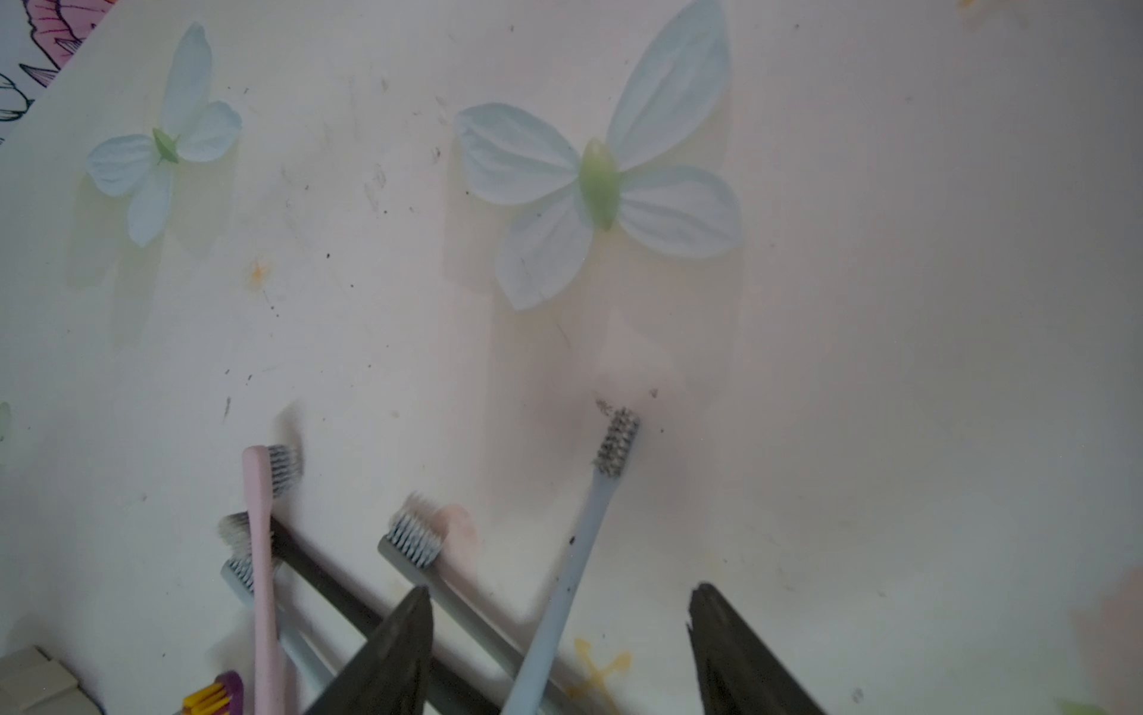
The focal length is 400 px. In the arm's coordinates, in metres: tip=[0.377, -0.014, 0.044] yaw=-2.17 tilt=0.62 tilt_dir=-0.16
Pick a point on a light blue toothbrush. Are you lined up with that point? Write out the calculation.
Light blue toothbrush: pixel (581, 556)
Spot straight below the gripper: (598, 547)
Error right in the picture ≈ -0.006 m
Error up in the picture ≈ -0.004 m
Picture right, in the arm's axes = (cos(yaw), sin(yaw)) = (cos(-2.17), sin(-2.17)) = (-0.564, -0.826)
Picture up, in the arm's axes = (-sin(yaw), cos(yaw)) = (0.826, -0.564)
Move = error right × picture right + error up × picture up = -0.006 × (-0.564, -0.826) + (-0.004) × (0.826, -0.564) = (0.000, 0.007) m
Target = tip + move = (0.377, -0.014) + (0.000, 0.007) = (0.377, -0.007) m
Distance to move = √(0.000² + 0.007²) = 0.007 m
Lined up (within 0.02 m)? 0.007 < 0.02, so yes
